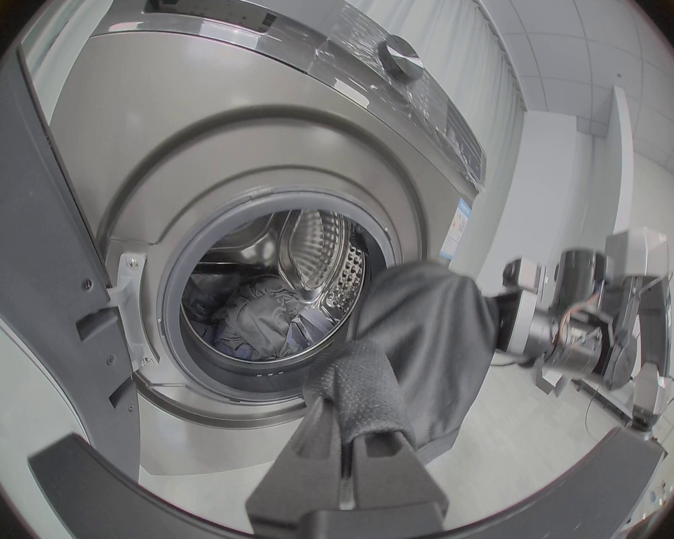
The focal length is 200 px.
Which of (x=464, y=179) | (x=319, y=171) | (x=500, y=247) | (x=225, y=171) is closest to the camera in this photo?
(x=225, y=171)

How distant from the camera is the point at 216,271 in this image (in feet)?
1.416

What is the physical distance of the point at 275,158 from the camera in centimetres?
15.7

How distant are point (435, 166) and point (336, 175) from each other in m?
0.154

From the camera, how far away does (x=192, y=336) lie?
0.231 m

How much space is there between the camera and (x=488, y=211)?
1.632 meters

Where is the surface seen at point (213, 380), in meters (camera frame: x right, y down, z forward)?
(-0.165, 0.147, 0.215)

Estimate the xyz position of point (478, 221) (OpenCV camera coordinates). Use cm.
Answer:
(129.4, -45.4, 155.2)

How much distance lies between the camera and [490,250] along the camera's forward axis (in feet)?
6.614

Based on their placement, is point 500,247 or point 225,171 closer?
point 225,171

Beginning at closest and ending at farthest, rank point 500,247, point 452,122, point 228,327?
point 452,122 → point 228,327 → point 500,247

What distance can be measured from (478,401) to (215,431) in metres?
1.192

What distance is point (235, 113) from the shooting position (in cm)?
12.1

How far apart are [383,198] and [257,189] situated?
0.481 ft

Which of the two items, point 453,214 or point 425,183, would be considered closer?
point 425,183

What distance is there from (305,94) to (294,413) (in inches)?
18.23

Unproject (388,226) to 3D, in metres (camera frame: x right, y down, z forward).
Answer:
(0.068, -0.057, 0.255)

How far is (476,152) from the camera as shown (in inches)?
11.23

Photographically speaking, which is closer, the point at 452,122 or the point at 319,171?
the point at 319,171

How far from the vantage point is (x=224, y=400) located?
0.746 ft

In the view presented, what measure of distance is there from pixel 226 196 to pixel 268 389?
0.949ft

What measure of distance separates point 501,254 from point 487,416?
6.376 ft

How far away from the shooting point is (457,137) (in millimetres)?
239
